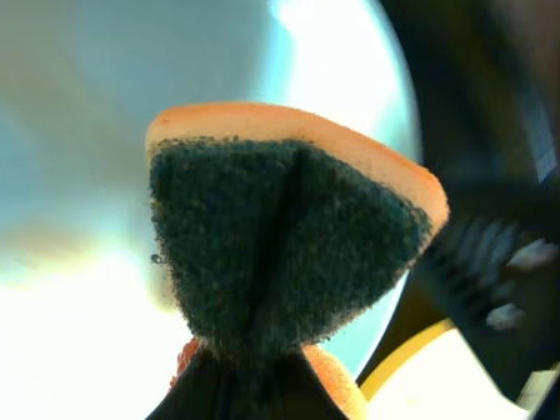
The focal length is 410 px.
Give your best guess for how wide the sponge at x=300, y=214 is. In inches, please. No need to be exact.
It measures about 2 in.
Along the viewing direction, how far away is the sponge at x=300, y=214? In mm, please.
It's about 68 mm away.
